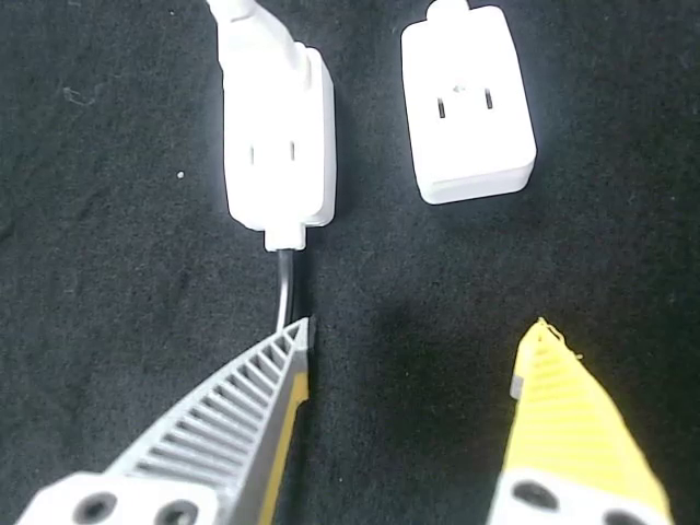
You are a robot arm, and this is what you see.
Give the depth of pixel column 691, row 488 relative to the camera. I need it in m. About 0.124 m.
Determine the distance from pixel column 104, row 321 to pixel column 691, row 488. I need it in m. About 0.172 m.
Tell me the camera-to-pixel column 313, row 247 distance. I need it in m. About 0.151 m.
